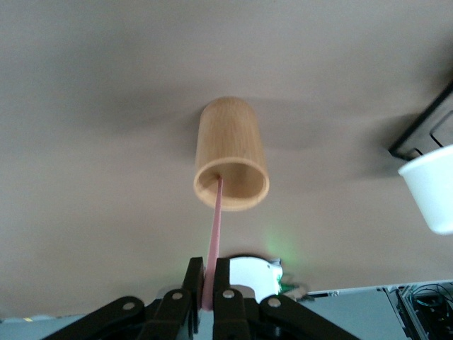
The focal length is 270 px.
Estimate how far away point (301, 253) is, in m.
0.644
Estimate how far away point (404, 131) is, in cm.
41.2
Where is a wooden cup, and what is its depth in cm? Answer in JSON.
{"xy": [230, 154], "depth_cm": 28.2}
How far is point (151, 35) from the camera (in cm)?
31.1
